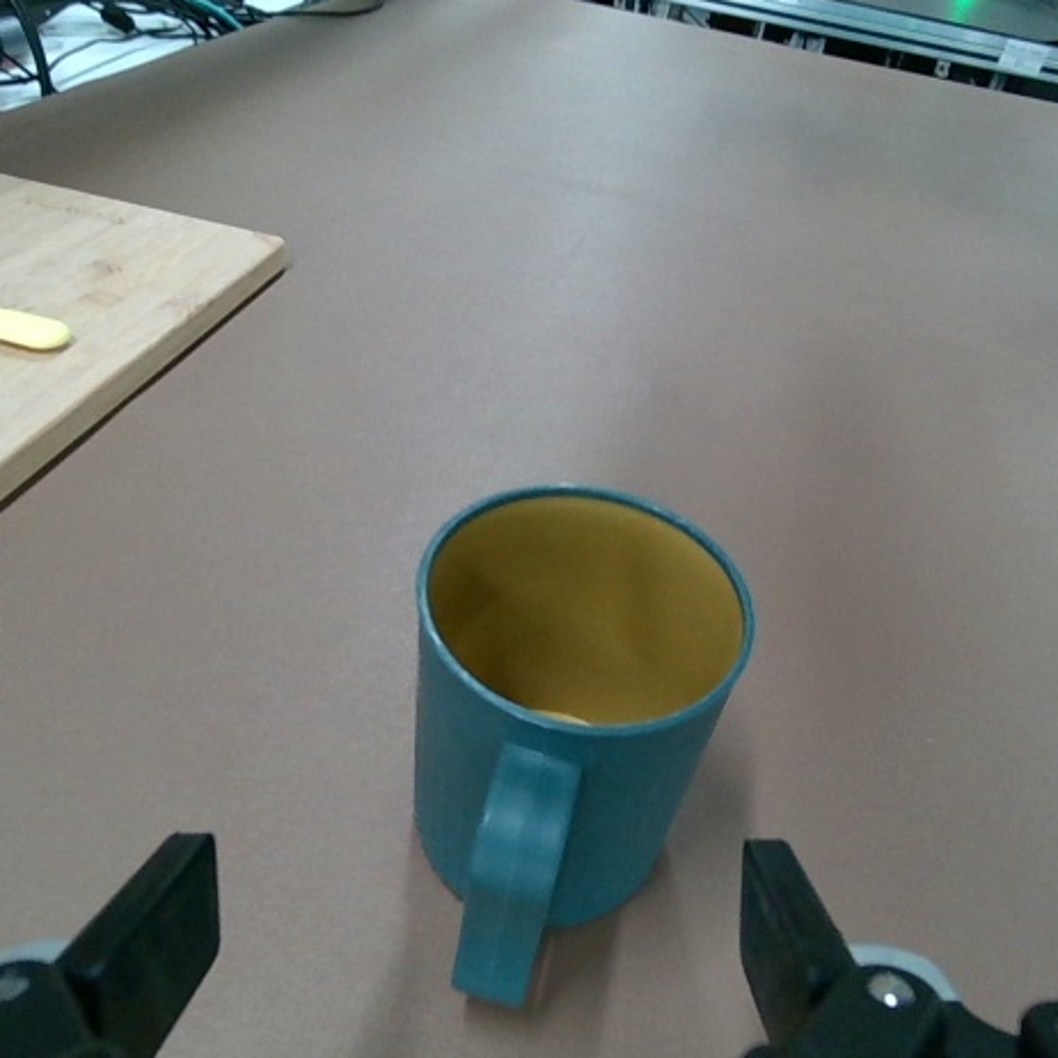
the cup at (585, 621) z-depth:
10.2 inches
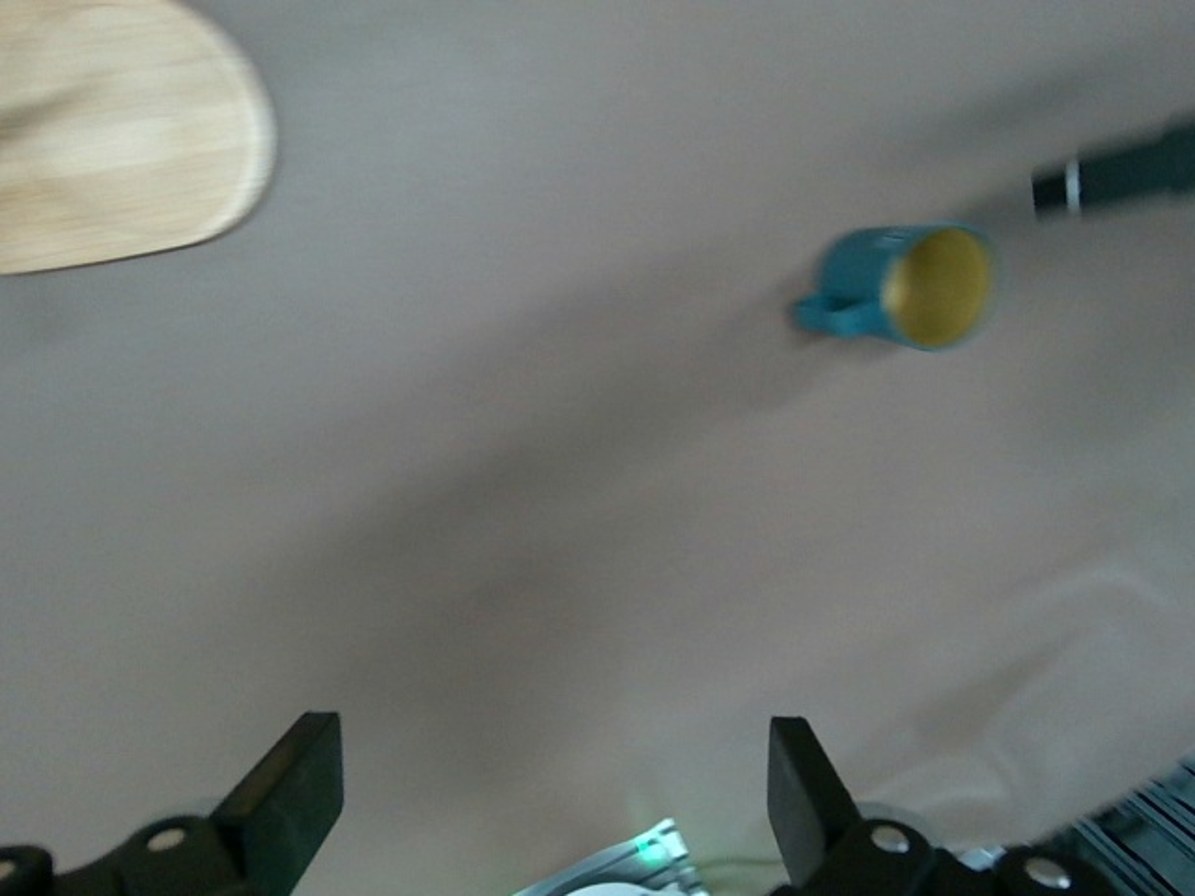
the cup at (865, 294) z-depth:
18.6 inches
